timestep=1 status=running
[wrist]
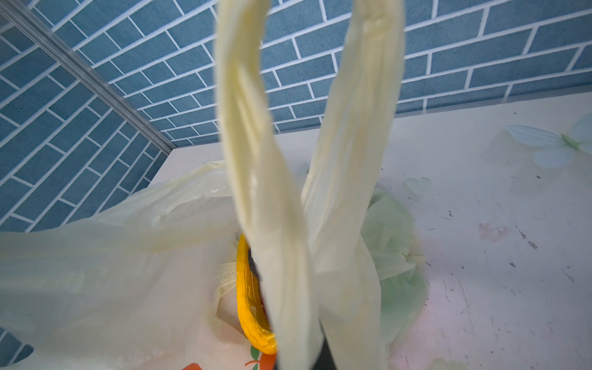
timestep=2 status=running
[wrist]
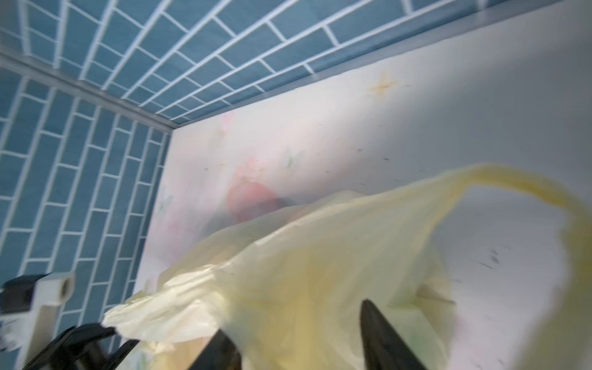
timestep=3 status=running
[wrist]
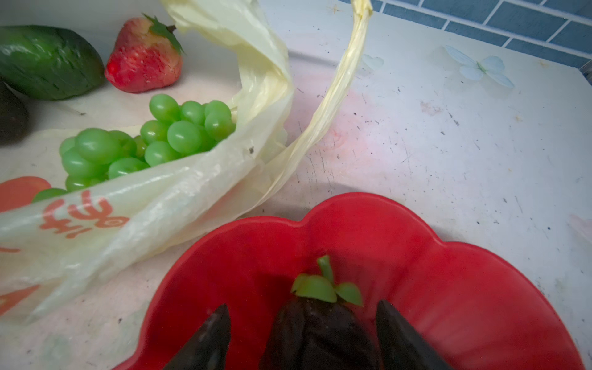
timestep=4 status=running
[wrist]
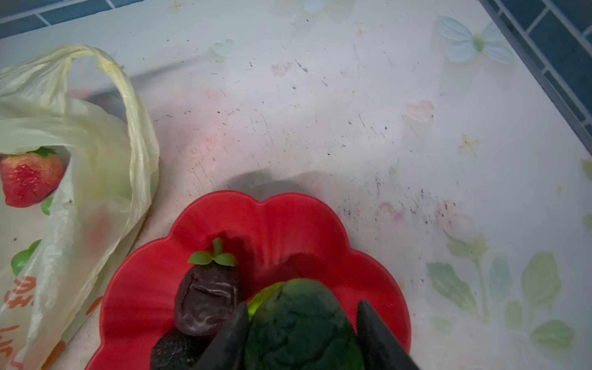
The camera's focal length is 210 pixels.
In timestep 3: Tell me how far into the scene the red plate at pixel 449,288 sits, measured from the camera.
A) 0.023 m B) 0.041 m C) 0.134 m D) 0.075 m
C

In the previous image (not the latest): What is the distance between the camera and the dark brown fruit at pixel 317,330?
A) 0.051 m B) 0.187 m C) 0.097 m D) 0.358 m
C

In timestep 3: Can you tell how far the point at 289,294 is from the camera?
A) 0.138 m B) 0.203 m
A

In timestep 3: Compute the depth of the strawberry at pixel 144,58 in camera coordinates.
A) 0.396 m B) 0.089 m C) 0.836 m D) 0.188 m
D

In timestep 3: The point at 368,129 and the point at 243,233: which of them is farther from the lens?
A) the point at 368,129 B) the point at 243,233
A

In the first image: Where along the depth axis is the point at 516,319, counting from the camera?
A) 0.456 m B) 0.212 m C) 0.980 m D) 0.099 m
B

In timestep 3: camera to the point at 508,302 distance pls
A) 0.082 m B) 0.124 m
B

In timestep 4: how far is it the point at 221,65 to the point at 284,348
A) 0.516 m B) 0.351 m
B

